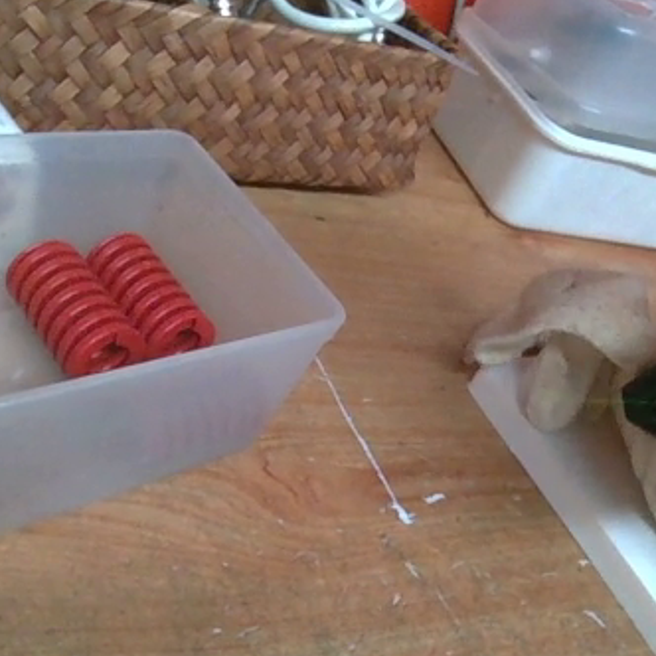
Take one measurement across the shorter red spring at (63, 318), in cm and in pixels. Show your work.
True size ≈ 2.8 cm
Edges: (39, 335), (106, 289)
Apparent size = √((106 − 39)² + (335 − 289)²) = 81 px
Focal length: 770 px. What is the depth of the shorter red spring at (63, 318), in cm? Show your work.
Depth = focal length × true size ÷ apparent size = 770 × 2.8 ÷ 81 = 26.6 cm
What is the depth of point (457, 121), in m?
0.532
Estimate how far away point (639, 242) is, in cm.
55.1
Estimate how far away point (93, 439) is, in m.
0.214
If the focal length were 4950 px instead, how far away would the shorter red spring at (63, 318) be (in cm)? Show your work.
Depth = focal length × true size ÷ apparent size = 4950 × 2.8 ÷ 81 = 171.1 cm
